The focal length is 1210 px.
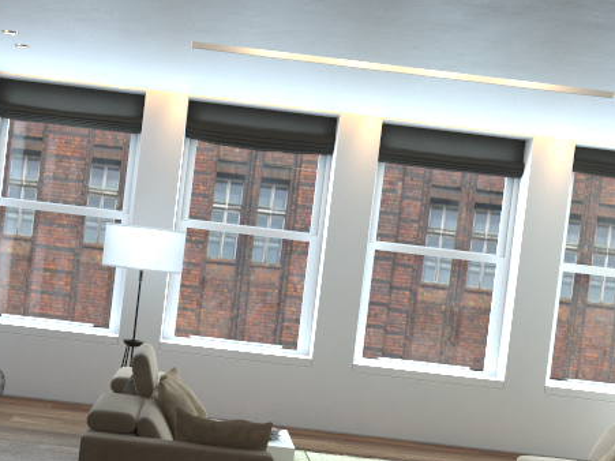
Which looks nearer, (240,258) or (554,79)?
(554,79)

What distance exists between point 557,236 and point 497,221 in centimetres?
63

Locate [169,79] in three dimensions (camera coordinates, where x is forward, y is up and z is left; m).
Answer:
(10.34, 1.29, 1.18)

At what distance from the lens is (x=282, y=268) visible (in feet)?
38.6

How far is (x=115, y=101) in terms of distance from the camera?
11593mm

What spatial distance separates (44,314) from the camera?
1156 centimetres

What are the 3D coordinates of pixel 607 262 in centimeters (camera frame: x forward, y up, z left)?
(1207, -32, -293)

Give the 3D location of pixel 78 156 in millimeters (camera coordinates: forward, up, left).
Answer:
(11643, 721, 2221)

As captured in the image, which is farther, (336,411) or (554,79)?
(336,411)

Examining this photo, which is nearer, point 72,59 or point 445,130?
point 72,59

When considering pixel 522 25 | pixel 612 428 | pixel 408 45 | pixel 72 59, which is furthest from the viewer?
pixel 72 59

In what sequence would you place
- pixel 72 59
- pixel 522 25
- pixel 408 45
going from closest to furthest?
1. pixel 522 25
2. pixel 408 45
3. pixel 72 59

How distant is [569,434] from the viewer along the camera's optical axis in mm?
11634

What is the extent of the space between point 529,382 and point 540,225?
1.49 m

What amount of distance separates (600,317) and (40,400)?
549 cm

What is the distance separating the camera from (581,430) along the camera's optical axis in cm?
1165

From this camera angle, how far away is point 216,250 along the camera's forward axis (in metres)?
11.7

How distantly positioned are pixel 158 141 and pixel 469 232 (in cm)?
316

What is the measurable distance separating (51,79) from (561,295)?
5335mm

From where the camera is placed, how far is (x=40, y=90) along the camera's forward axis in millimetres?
11533

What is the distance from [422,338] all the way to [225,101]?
118 inches

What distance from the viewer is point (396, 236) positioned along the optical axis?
11891mm

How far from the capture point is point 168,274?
37.6ft
